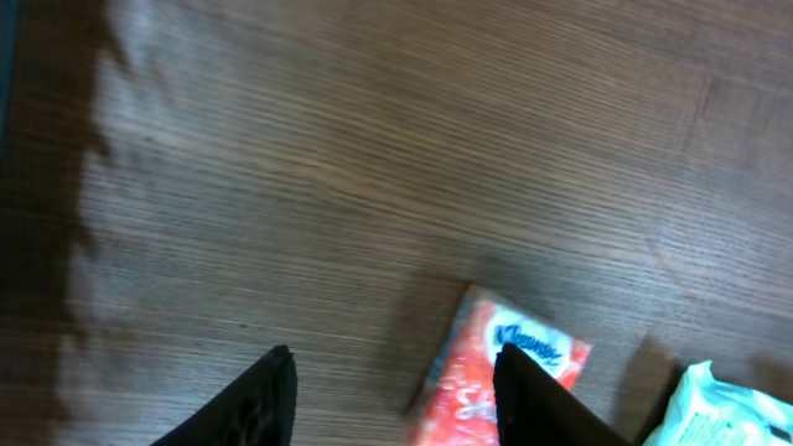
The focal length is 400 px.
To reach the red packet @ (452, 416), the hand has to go right.
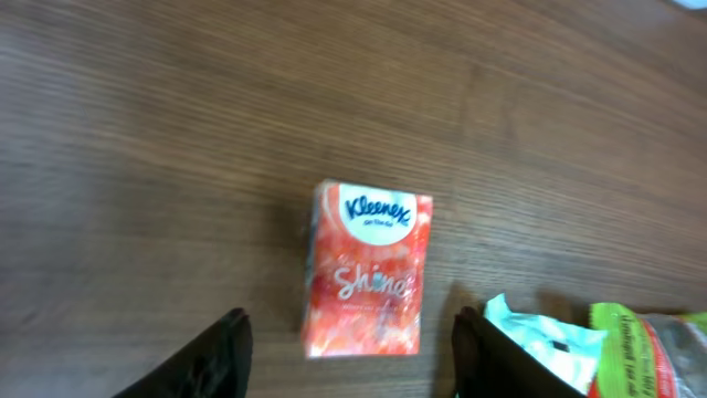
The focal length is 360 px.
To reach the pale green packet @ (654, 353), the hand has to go right.
